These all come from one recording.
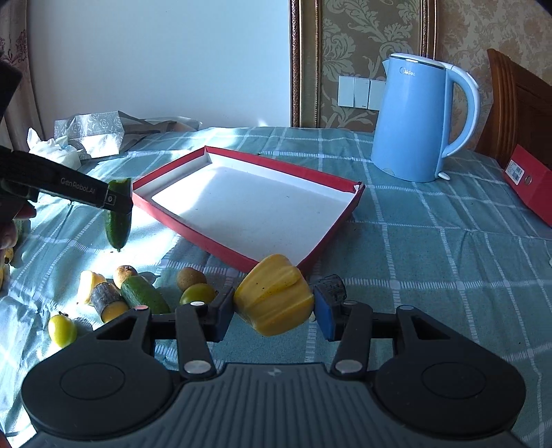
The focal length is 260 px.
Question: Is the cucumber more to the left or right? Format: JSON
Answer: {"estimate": "left"}

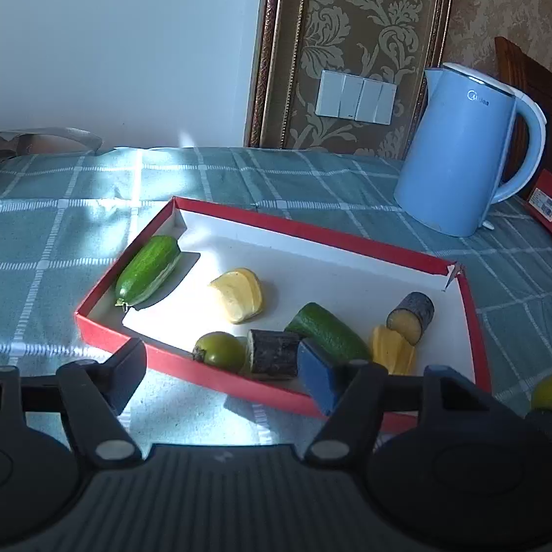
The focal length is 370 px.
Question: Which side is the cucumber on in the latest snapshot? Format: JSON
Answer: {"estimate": "left"}

